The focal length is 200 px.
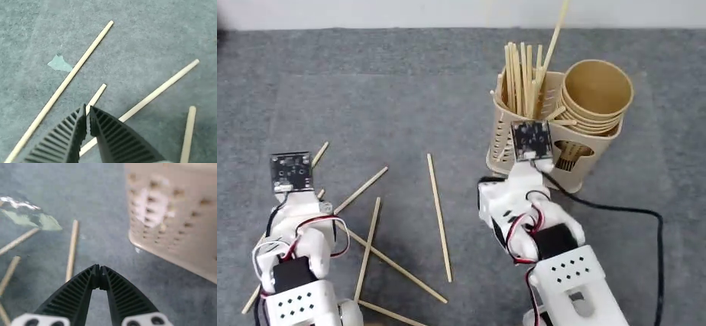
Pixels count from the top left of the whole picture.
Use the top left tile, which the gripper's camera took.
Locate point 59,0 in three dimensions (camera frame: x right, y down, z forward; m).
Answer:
(-0.064, -0.106, 0.253)

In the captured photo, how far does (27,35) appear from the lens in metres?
0.238

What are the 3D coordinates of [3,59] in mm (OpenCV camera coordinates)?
(-126, -26, 230)

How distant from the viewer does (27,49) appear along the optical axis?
9.11 inches

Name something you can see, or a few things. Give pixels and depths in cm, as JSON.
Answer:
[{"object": "pale scrap", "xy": [60, 64], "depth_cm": 21.9}, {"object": "long chopstick", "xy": [64, 86], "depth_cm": 20.7}, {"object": "short-looking chopstick", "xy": [97, 93], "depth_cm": 20.1}]

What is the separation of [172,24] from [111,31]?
6.8cm

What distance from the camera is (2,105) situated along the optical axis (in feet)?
0.688

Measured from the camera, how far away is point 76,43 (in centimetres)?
22.7

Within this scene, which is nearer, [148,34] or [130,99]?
[130,99]

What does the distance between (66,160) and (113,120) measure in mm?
37

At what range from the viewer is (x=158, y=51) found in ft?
0.693

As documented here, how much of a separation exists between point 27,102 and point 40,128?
33 millimetres

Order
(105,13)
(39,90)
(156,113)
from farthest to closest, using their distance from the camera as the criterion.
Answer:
(105,13) > (39,90) > (156,113)

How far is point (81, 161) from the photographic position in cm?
18.2

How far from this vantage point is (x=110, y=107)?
7.72 inches

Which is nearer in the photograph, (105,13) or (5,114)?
(5,114)

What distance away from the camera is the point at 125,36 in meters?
0.223

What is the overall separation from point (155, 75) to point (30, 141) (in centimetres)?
14.2
